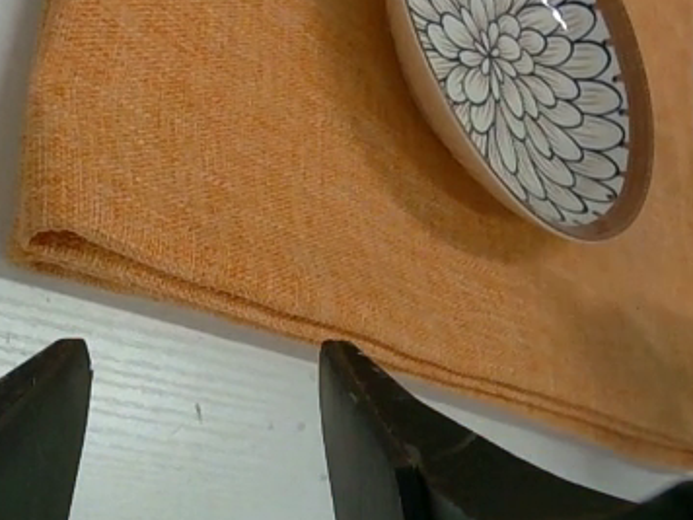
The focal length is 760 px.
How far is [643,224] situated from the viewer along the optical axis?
0.477m

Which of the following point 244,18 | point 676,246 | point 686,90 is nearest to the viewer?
point 244,18

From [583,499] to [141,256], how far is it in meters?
0.155

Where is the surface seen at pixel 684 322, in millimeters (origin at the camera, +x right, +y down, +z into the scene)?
(198, 37, 477)

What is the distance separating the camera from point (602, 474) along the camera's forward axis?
0.399m

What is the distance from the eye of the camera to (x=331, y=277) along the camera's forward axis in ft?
0.872

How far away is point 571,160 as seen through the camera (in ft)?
1.350

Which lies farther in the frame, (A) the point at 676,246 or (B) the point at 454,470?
(A) the point at 676,246

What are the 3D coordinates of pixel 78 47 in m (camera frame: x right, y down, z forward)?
(-0.078, -0.062, 0.215)

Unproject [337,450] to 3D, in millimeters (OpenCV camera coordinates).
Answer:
(-2, 32, 129)

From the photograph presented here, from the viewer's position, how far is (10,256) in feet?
0.660

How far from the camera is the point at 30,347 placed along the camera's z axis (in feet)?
0.668

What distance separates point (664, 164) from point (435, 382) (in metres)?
0.289

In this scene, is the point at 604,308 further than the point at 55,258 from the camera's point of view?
Yes

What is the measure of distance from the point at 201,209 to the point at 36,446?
0.135 meters

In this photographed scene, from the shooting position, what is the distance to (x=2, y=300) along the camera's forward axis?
0.201m

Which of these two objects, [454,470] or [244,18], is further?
[244,18]

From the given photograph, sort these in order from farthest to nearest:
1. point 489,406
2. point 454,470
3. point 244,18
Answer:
point 489,406
point 244,18
point 454,470

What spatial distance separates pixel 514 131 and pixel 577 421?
142 millimetres

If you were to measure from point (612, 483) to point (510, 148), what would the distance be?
0.584 ft

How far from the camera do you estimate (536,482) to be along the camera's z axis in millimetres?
82

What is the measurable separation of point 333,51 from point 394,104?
0.037 m

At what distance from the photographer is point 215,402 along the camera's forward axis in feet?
0.799
